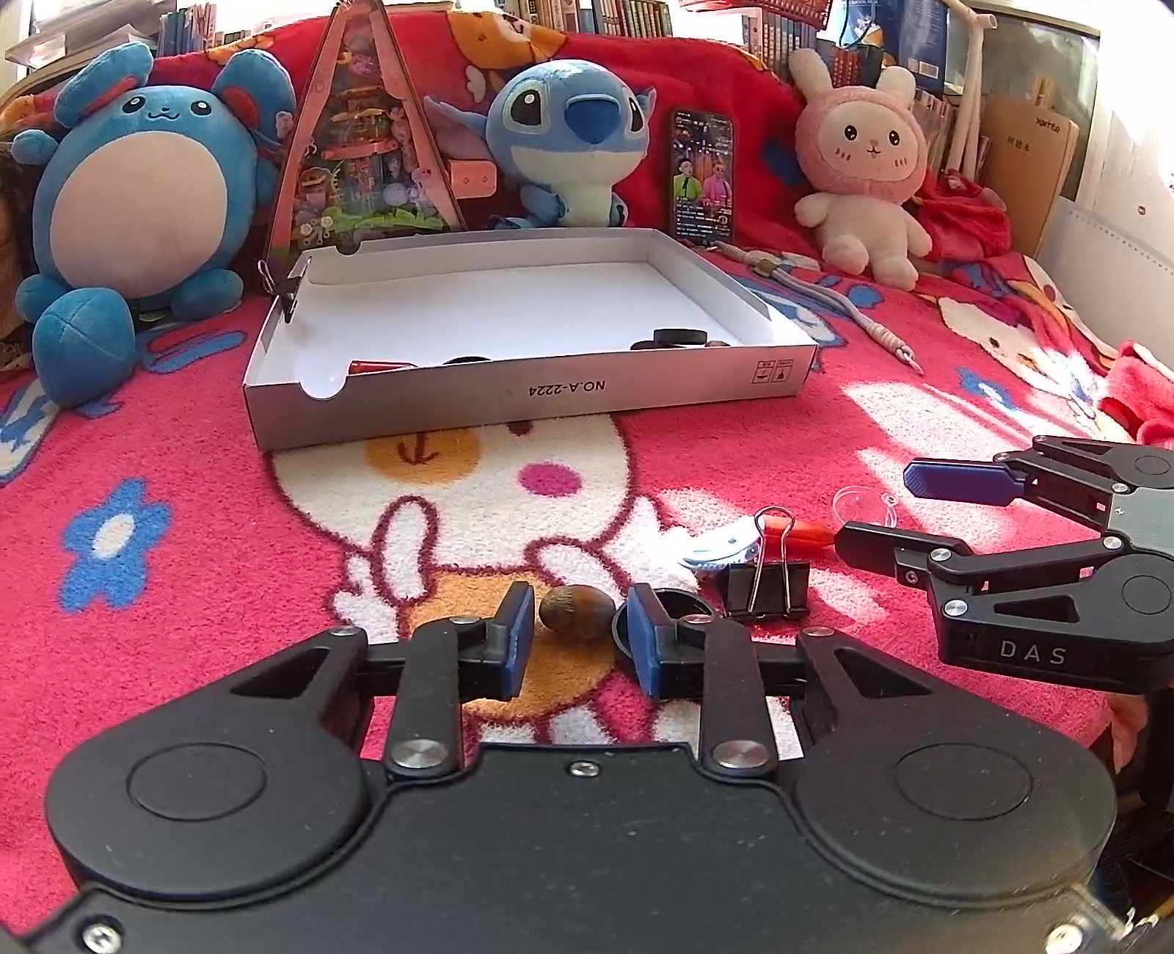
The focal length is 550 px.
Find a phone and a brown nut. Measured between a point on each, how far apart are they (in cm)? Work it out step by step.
Phone: at (704, 176), depth ~ 52.6 cm
Brown nut: at (578, 607), depth ~ 16.2 cm
Difference across the image ~ 37.7 cm
Depth difference = 52.6 - 16.2 = 36.4 cm
Total distance = sqrt(difference across the image**2 + depth difference**2) = sqrt(37.7**2 + 36.4**2) = 52.4 cm
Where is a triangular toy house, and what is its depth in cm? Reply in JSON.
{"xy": [362, 139], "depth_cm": 34.7}
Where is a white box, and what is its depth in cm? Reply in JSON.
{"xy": [528, 388], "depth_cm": 24.3}
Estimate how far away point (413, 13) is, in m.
0.37
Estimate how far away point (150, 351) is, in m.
0.29
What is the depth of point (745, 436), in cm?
26.7
